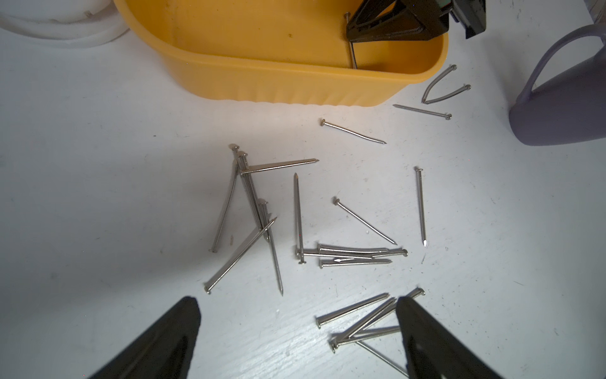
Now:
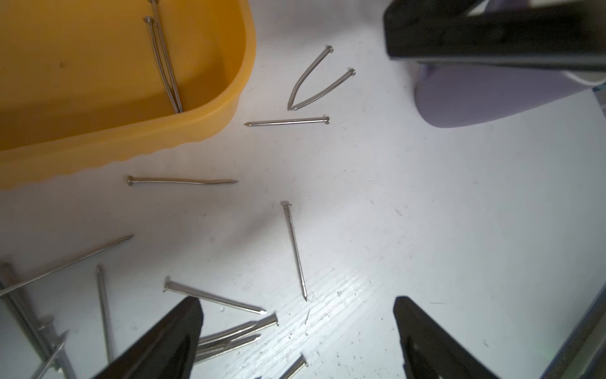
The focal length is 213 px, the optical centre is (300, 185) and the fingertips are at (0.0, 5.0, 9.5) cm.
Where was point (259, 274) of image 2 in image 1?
[393, 215]
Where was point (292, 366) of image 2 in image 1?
[410, 293]
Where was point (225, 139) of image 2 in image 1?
[379, 112]
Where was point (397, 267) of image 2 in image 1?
[490, 243]
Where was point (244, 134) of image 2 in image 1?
[391, 112]
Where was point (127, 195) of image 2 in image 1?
[317, 132]
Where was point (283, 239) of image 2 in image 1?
[411, 194]
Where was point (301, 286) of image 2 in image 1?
[422, 233]
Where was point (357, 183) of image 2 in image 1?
[464, 169]
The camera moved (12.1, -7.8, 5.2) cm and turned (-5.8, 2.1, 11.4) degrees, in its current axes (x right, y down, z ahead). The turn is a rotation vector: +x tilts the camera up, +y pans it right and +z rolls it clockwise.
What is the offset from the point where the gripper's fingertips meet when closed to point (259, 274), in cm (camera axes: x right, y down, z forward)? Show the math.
Match in image 1: (393, 215)
Lens distortion: small
Without the rotation = (393, 215) rotated by (5.8, -2.1, -11.4) degrees = (385, 175)
Shift in x = 385 - 259 = 126 px
Pixels from centre = 385 - 300 = 85 px
Depth = (focal length * move right - pixels from centre * move ahead) / shift = (213 * 12.1 - 85 * 5.2) / 126 = (2577.3 - 442) / 126 = 2135.3 / 126 = 16.9 cm
Right of the camera ~ -3.2 cm
Down from the camera ~ 6.6 cm
Offset = (right, down, depth) - fingertips = (-3.2, 6.6, 16.9) - (0.0, 5.0, 9.5) = (-3.2, 1.6, 7.4) cm
Would the fingertips close on that exact spot? no
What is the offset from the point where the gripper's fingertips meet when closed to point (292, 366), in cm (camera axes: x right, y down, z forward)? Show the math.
Match in image 1: (410, 293)
Lens distortion: small
Without the rotation = (410, 293) rotated by (5.8, -2.1, -11.4) degrees = (412, 244)
Shift in y = 244 - 366 = -122 px
Pixels from centre = 244 - 185 = 59 px
Depth = (focal length * move down - pixels from centre * move ahead) / shift = (213 * (-7.8) - 59 * 5.2) / (-122) = (-1661.4 - 306.8) / (-122) = -1968.2 / (-122) = 16.1 cm
Right of the camera ~ -0.6 cm
Down from the camera ~ 12.9 cm
Offset = (right, down, depth) - fingertips = (-0.6, 12.9, 16.1) - (0.0, 5.0, 9.5) = (-0.6, 7.9, 6.6) cm
Would the fingertips close on that exact spot? no
